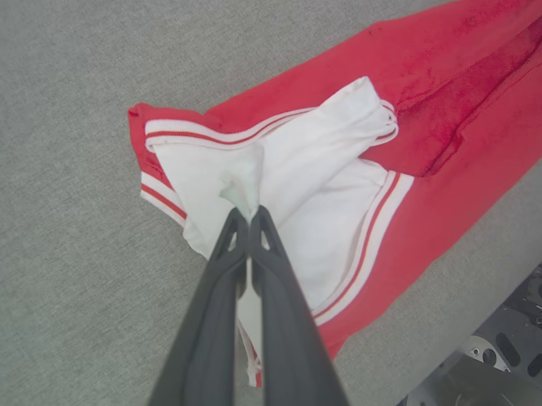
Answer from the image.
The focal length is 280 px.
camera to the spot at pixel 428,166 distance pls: The depth of the spot at pixel 428,166 is 221 mm.
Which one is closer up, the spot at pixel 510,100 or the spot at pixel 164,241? In the depth comparison of the spot at pixel 510,100 and the spot at pixel 164,241, the closer one is the spot at pixel 164,241.
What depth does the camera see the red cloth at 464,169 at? The red cloth at 464,169 lies at roughly 222 mm from the camera.
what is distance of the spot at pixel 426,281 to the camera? The image puts the spot at pixel 426,281 at a depth of 221 mm.
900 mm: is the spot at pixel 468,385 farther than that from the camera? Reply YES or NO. NO.
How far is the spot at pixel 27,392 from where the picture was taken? Relative to the camera, the spot at pixel 27,392 sits at a depth of 165 mm.
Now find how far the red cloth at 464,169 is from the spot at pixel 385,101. The 3D distance between the spot at pixel 385,101 and the red cloth at 464,169 comes to 91 mm.
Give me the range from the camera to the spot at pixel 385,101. In this image, the depth of the spot at pixel 385,101 is roughly 195 mm.
